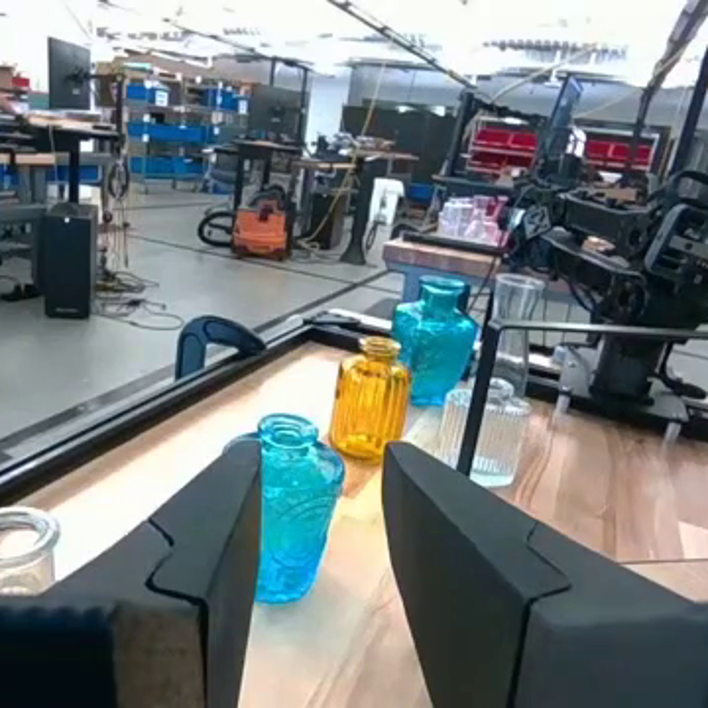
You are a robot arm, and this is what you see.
Which side of the small amber vase at [372, 390] do I put my fingers on to slide it closer to the gripper, left or right, in the camera view? Answer: Right.
If this scene were split into depth-ordered layers for compositing, would the layer for the small amber vase at [372, 390] sit above the layer for the blue vase at [301, 465]? Answer: No.
If a sonar at the camera pinged, whose echo would come back first, the small amber vase at [372, 390] or the blue vase at [301, 465]? Answer: The blue vase.
